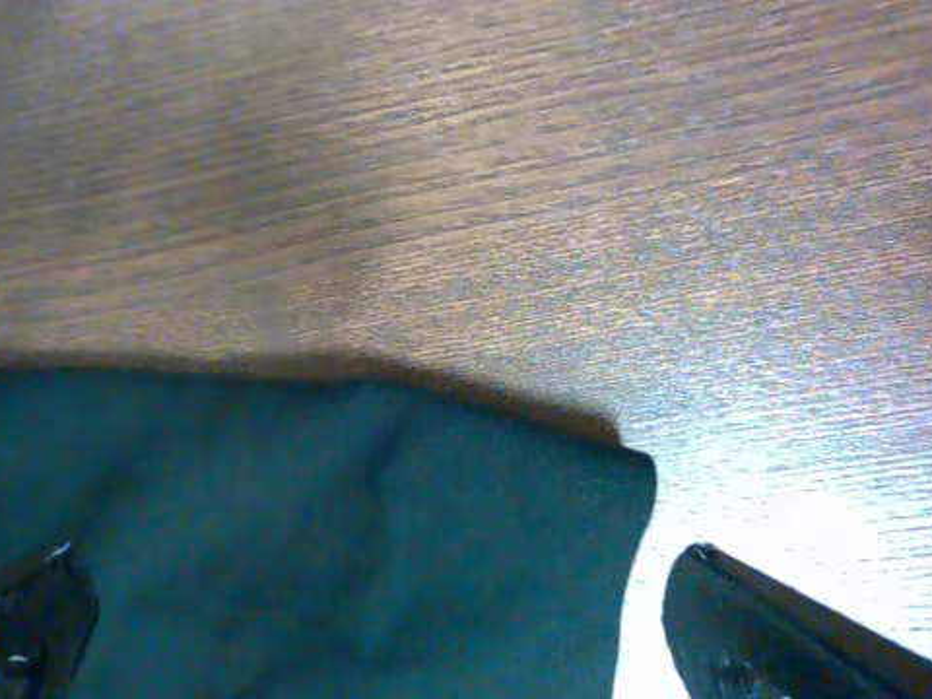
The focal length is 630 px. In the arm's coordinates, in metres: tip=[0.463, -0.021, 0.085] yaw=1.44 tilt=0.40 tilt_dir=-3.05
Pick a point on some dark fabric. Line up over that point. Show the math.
Dark fabric: at (362, 540)
Where the gripper would land: (404, 454)
Offset right in the image ≈ -0.013 m
Offset up in the image ≈ -0.027 m
Image right, in the arm's axes = (cos(yaw), sin(yaw)) = (cos(1.44), sin(1.44)) = (0.130, 0.991)
Image up, in the arm's axes = (-sin(yaw), cos(yaw)) = (-0.991, 0.130)
Move = offset right × image right + offset up × image up = -0.013 × (0.130, 0.991) + (-0.027) × (-0.991, 0.130) = (0.025, -0.016) m
New position = tip + move = (0.463, -0.021) + (0.025, -0.016) = (0.488, -0.037) m
Distance to move = √(0.025² + (-0.016)²) = 0.030 m
Already lined up (within 0.02 m)? 0.030 ≥ 0.02, so no
